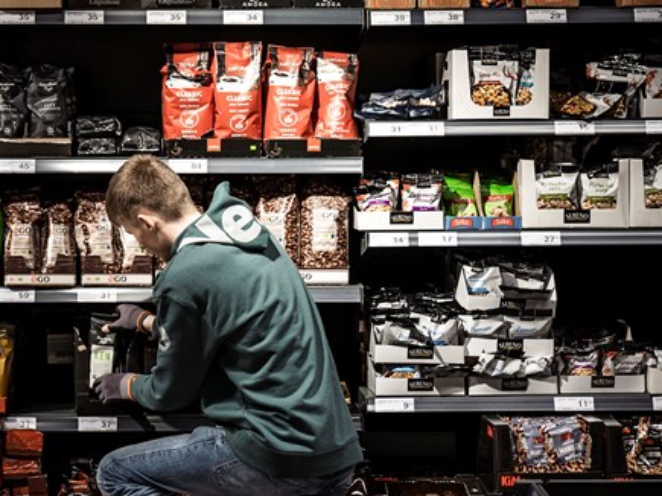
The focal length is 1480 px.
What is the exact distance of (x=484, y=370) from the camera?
5.16m

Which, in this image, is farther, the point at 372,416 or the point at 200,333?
the point at 372,416

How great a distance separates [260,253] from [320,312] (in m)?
1.31

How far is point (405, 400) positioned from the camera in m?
5.11

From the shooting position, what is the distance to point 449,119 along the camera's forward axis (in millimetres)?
5136

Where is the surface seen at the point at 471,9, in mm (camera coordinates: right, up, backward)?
(468, 802, -5115)

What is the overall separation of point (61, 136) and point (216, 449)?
130cm

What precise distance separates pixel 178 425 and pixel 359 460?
769 mm

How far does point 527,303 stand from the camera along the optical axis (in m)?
5.21

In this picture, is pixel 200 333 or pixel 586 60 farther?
pixel 586 60

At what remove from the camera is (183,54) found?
16.9 feet

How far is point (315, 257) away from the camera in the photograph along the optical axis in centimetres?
516

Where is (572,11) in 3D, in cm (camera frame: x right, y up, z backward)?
(81, 80, -515)

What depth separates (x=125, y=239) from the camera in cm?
508

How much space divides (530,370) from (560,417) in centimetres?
22

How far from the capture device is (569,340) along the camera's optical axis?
17.5 feet

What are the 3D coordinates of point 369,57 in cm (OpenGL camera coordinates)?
(14, 71, -563)

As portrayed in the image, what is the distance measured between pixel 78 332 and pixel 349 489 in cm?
109

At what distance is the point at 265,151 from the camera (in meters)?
5.11

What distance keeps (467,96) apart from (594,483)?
2008mm
